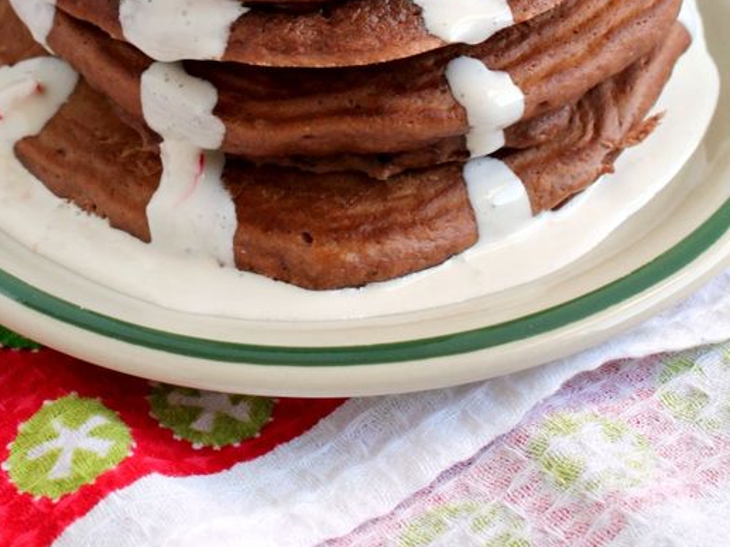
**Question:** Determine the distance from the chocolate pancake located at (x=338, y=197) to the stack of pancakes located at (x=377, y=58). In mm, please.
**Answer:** Approx. 30 mm

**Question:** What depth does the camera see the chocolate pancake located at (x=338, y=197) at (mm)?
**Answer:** Approx. 438 mm

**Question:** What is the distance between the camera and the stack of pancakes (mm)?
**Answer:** Approx. 419 mm

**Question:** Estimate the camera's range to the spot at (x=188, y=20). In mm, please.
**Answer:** Approx. 425 mm

